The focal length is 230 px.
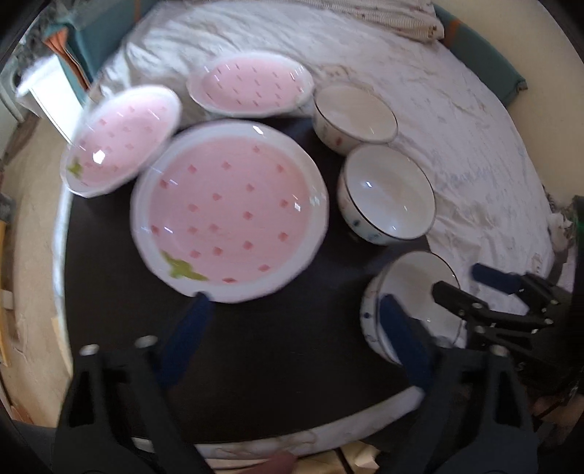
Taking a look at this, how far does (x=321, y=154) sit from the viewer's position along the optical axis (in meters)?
0.283

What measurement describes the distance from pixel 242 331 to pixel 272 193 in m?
0.149

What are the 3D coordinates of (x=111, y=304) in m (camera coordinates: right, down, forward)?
(-0.200, 0.076, 0.178)

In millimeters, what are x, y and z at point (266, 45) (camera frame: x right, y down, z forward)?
(-60, -411, 357)

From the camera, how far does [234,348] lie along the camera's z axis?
0.193 m

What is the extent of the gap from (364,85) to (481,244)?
0.348 metres

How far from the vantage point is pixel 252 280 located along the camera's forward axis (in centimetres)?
19.8

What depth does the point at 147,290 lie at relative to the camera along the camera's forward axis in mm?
193

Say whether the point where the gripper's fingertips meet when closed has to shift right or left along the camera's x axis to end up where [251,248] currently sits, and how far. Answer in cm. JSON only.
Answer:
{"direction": "left", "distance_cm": 4.2}

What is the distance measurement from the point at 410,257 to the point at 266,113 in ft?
0.794

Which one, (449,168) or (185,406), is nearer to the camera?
(185,406)

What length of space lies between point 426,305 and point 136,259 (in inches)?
12.35

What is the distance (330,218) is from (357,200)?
0.040 metres

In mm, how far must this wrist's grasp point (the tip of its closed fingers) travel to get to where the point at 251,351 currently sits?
109

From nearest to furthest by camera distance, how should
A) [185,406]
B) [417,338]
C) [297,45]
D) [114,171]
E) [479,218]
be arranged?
[417,338]
[185,406]
[114,171]
[479,218]
[297,45]

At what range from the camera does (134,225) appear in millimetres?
178

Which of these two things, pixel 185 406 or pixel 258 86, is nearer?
pixel 185 406

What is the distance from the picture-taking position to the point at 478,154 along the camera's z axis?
0.352 meters

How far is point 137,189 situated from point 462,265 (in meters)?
0.426

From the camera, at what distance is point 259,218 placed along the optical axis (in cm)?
23.5

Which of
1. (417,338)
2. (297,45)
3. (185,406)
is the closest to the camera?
(417,338)

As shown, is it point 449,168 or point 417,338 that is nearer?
point 417,338

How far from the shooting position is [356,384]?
197 millimetres

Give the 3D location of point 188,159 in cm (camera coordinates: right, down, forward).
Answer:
(-12.2, -8.7, 23.0)

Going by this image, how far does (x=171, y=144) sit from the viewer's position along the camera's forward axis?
21.3 cm

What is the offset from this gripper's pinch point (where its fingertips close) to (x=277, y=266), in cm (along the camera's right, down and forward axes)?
(-1.5, -0.6, 7.4)

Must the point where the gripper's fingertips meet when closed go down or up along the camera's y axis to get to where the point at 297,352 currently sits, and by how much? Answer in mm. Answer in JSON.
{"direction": "down", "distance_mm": 82}
